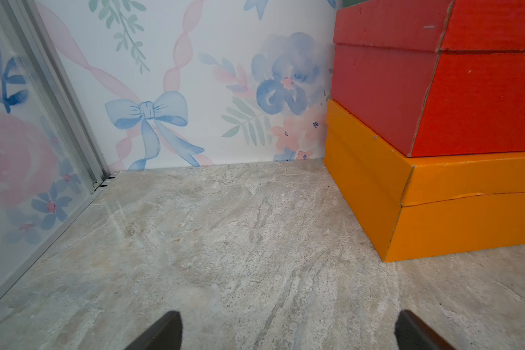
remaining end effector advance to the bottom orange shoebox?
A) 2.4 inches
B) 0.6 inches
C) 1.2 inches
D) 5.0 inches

D

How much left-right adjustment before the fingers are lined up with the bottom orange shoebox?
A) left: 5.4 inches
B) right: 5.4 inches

B

